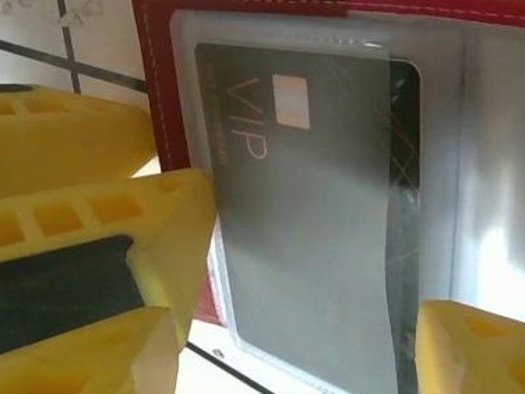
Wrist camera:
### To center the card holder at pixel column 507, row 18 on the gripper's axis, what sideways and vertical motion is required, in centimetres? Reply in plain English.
The sideways and vertical offset from the gripper's axis to the card holder at pixel column 507, row 18 is 3.6 cm to the right and 4.7 cm up.

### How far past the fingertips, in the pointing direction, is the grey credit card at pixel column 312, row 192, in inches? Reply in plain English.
Moving straight along its axis, the tool tip reaches the level of the grey credit card at pixel column 312, row 192 after 1.3 in.

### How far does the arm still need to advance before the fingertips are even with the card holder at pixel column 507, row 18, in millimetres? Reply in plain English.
The axial distance from the jaws to the card holder at pixel column 507, row 18 is 24 mm.

